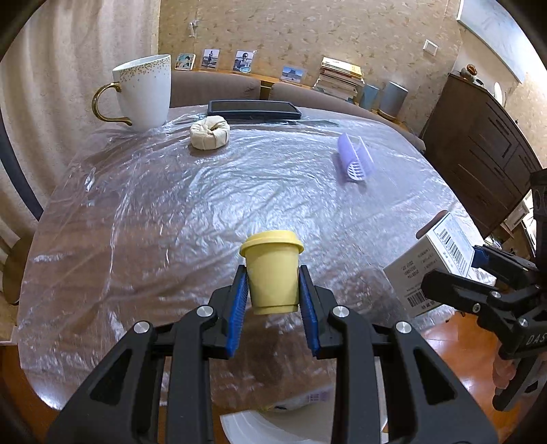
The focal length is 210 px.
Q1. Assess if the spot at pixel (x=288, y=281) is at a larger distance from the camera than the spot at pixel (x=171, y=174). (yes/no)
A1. No

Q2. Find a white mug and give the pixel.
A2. (x=145, y=92)

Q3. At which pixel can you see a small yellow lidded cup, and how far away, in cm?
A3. (x=272, y=283), 9.7 centimetres

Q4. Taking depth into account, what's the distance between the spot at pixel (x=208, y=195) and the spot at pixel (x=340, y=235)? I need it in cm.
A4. 13.5 centimetres

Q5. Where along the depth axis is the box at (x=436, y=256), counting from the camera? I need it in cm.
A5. 9.5 centimetres

